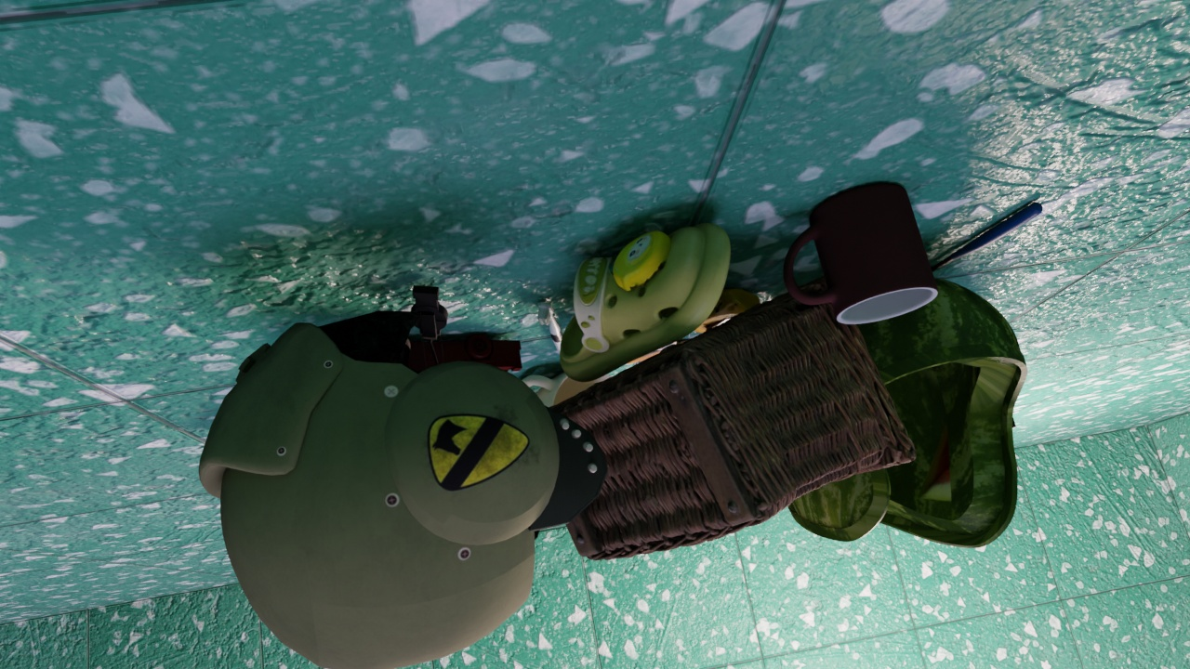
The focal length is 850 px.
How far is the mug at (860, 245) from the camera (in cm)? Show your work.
Edges: (784, 281), (921, 236)
Actual size ≈ 10.6 cm
Size in the image = √((921 - 784)² + (281 - 236)²) = 144 px
Distance from the camera = focal length × actual size / size in the image = 850 × 10.6 / 144 = 62.6 cm
